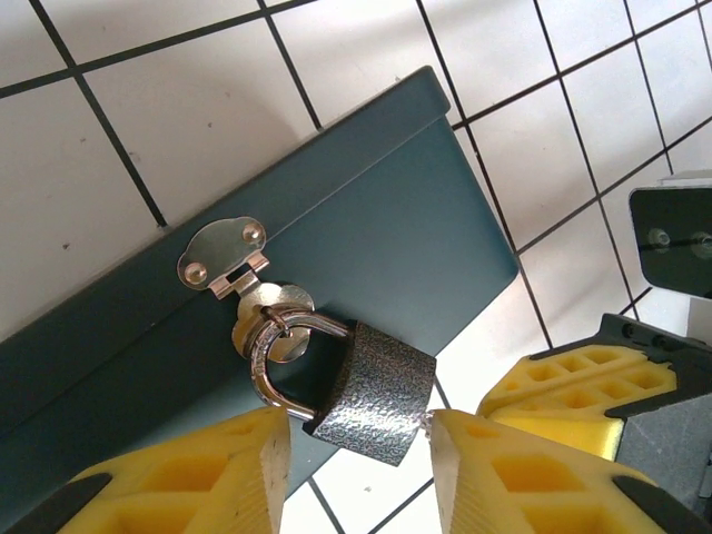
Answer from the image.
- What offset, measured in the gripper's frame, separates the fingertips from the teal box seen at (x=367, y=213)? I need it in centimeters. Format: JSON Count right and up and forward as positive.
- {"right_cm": 0.2, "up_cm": 3.1, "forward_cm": 5.0}
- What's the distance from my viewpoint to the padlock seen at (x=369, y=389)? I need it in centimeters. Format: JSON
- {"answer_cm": 11.3}
